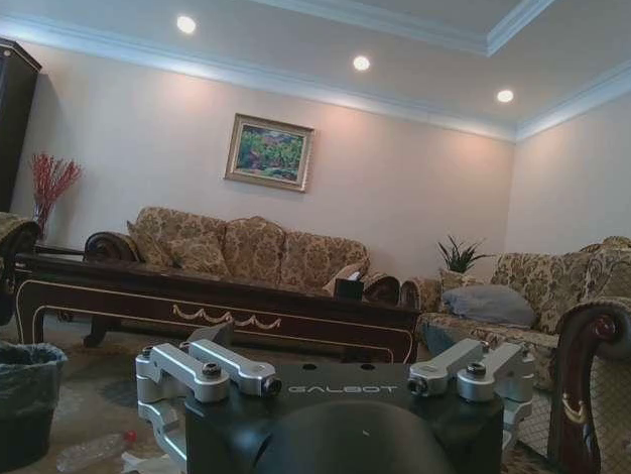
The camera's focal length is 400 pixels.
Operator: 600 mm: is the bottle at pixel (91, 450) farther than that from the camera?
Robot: yes
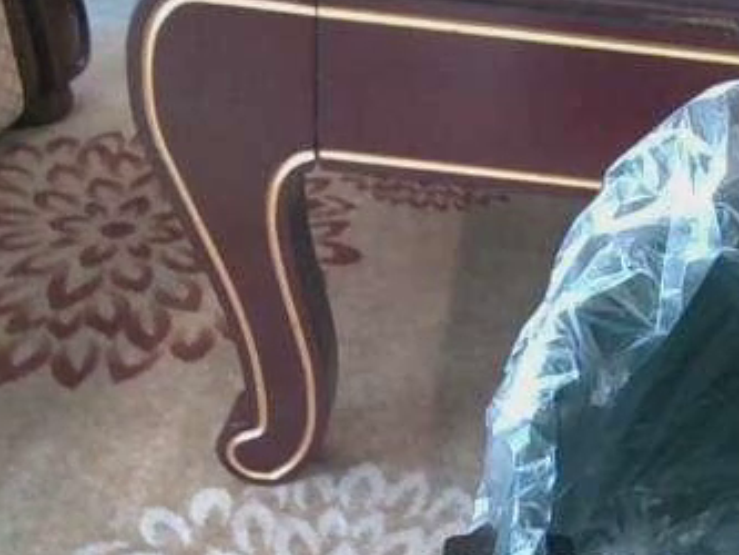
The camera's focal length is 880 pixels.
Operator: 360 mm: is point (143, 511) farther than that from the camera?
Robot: yes
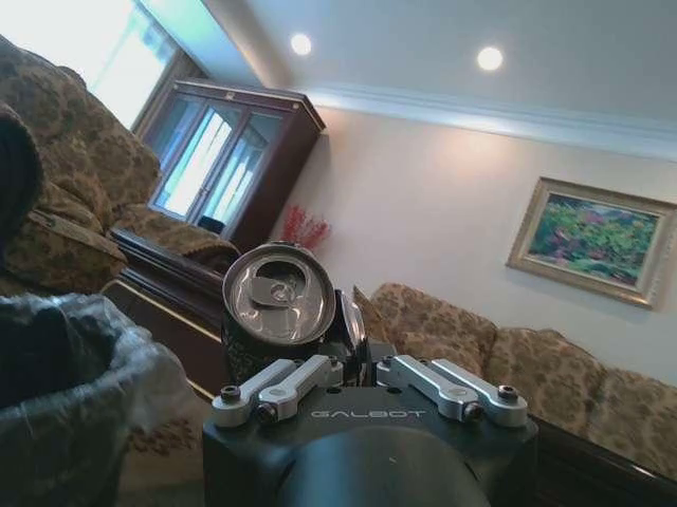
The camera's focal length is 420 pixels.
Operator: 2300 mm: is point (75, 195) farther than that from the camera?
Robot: no
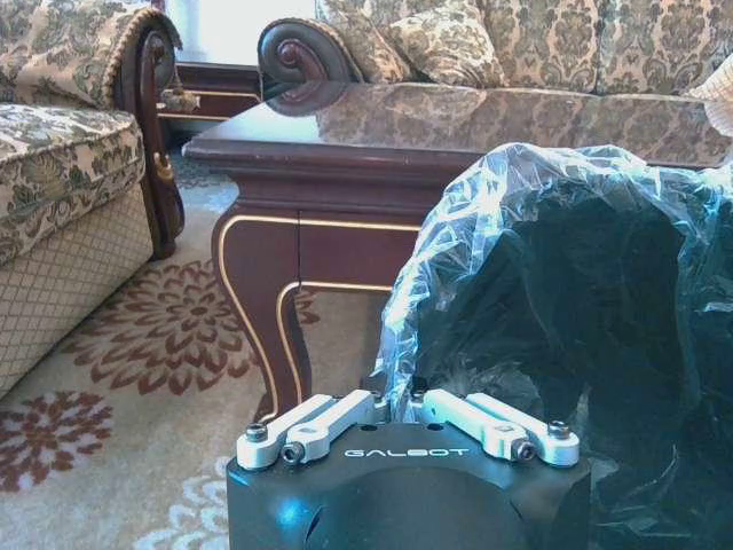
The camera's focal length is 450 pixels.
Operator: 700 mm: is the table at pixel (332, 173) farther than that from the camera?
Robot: no
